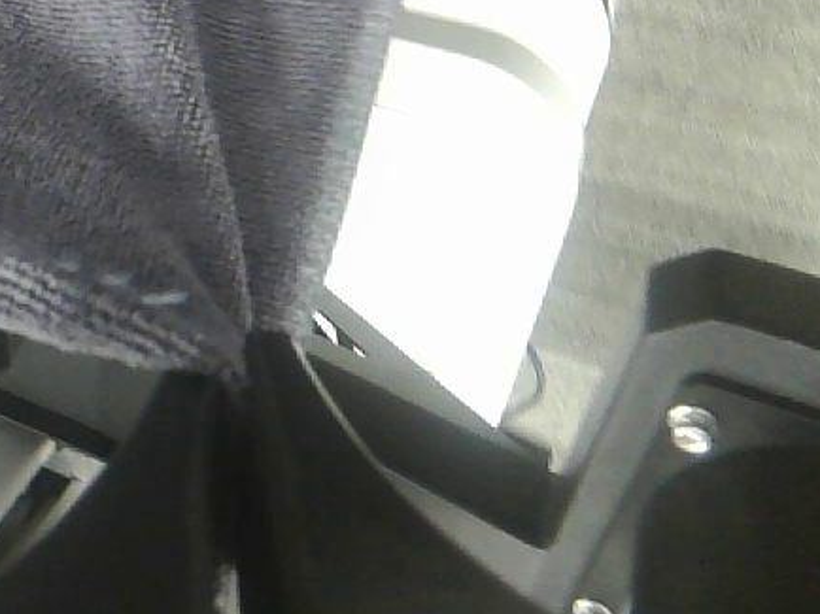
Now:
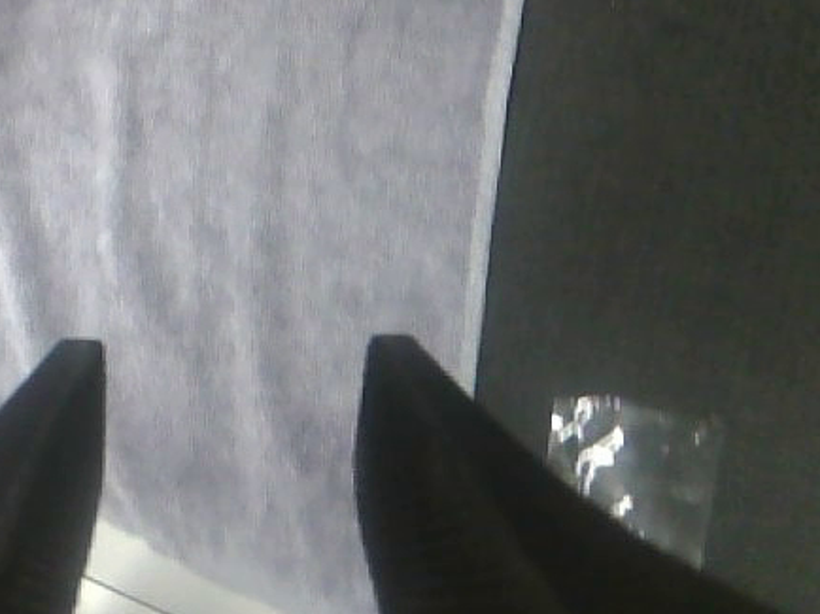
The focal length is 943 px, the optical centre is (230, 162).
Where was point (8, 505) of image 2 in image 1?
on the gripper
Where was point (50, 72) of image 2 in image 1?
out of view
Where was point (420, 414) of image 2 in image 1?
on the gripper
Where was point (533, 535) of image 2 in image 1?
on the gripper
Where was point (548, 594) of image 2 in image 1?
on the gripper
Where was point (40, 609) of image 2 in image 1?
on the gripper
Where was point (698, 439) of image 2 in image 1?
out of view
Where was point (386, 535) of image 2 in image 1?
on the gripper
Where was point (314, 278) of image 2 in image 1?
out of view
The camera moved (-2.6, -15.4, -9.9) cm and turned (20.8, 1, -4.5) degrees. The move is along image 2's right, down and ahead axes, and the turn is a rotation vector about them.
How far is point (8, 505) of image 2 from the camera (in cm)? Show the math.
Same point in image 1: it moves with the camera, so can't triangulate
Depth by eye ≈ 7.9 cm
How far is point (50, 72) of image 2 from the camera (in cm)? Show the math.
Same point in image 1: out of view, so can't triangulate
Depth by eye ≈ 33.2 cm
